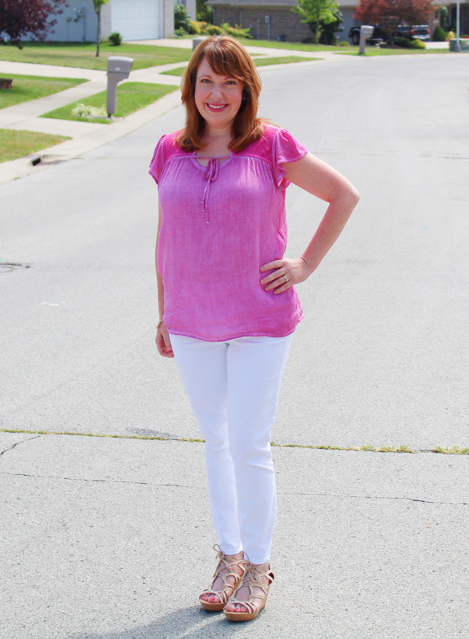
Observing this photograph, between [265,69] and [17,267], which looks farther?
[265,69]

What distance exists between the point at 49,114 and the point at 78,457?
15597mm

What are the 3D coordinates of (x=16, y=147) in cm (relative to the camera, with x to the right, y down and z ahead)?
(-435, -344, 1453)

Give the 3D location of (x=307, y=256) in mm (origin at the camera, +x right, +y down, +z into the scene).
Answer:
(276, -240, 2760)

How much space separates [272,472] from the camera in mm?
2688

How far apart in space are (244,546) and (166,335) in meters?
0.87

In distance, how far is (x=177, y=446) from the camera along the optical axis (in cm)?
401

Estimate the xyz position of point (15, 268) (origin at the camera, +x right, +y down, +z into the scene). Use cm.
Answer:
(-226, -53, 752)

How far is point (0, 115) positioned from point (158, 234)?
16407 mm

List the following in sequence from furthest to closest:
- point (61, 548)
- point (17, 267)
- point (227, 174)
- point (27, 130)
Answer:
point (27, 130) > point (17, 267) > point (61, 548) > point (227, 174)

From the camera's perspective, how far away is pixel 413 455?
153 inches

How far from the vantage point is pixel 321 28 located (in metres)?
49.0

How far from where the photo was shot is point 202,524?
10.8 feet

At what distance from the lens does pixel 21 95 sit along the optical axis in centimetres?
2017

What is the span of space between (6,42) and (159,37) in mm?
11753

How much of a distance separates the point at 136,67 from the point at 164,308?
27009 mm

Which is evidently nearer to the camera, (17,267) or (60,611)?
(60,611)

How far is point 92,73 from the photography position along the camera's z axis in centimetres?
2572

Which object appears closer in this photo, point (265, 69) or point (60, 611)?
point (60, 611)

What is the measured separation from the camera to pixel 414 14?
4685 cm

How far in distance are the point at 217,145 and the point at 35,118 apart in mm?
16187

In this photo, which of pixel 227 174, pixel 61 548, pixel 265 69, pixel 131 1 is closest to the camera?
pixel 227 174

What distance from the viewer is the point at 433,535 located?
10.5 ft
